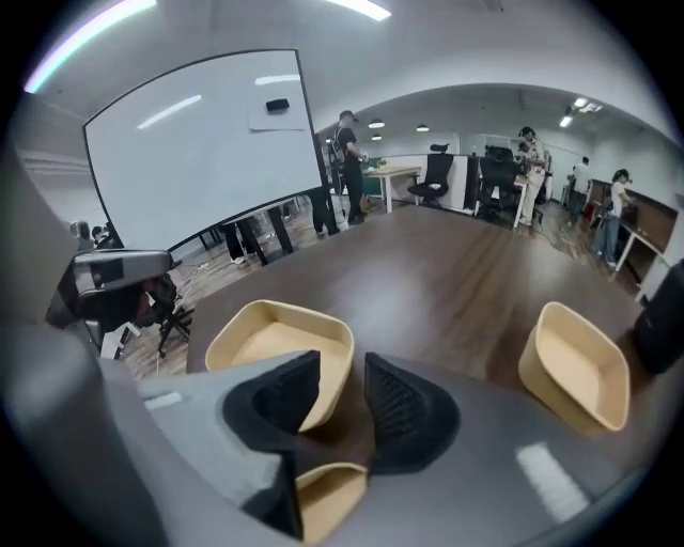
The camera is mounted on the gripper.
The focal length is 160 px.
What depth would a depth sensor at the camera report for the spot at (343, 161)? In inches, please. Tell me briefly.
From the viewpoint of this photo, the spot at (343, 161) is 82.0 inches away.
depth from camera for the counter at (460, 278)
In inches, please. Tell me briefly.
Looking through the camera, the counter at (460, 278) is about 9.5 inches away.
